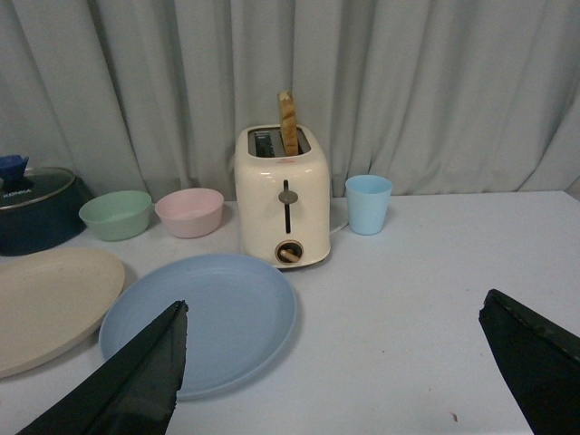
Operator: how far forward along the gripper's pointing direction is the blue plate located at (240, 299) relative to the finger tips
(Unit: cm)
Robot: Looks like 28.7 cm.
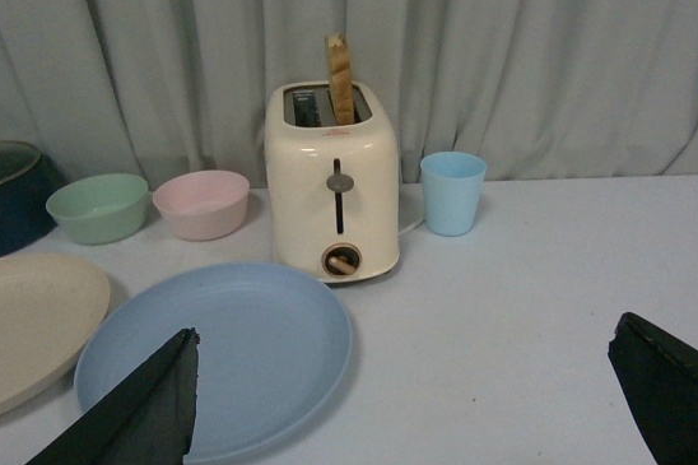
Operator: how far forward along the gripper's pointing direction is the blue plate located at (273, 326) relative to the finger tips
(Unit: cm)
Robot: Looks like 28.7 cm.
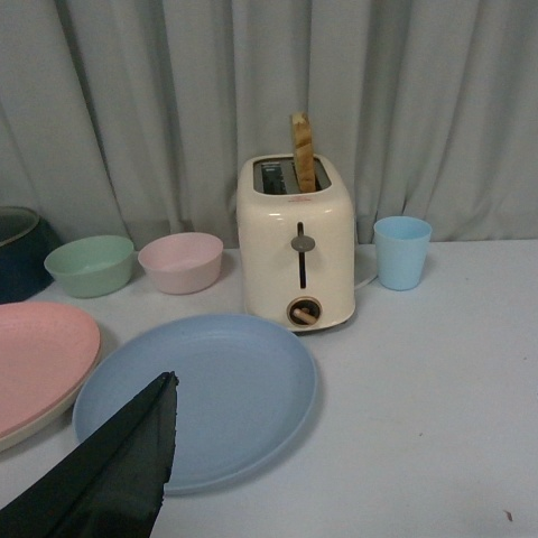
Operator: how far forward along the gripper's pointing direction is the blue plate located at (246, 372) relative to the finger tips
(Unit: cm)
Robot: Looks like 28.4 cm.
